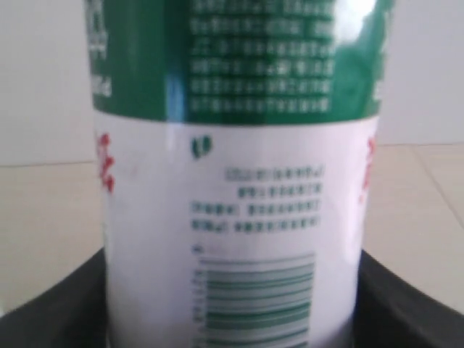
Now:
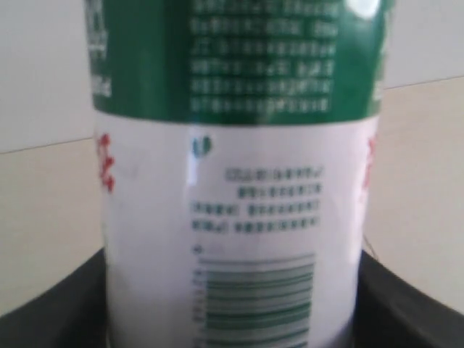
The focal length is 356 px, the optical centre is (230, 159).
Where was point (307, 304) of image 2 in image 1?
moved
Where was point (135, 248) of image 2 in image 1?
moved
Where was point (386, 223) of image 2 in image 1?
out of view
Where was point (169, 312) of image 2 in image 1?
moved
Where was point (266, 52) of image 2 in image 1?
moved
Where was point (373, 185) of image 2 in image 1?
out of view
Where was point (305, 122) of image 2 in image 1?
moved
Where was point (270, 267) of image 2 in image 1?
moved
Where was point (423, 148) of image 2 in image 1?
out of view
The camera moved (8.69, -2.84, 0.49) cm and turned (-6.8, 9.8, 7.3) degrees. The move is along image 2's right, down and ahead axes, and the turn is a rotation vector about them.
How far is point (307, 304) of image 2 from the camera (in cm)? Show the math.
In image 1: it moved, so can't triangulate
Depth ≈ 6.7 cm
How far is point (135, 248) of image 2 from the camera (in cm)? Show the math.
In image 1: it moved, so can't triangulate
Depth ≈ 6.7 cm
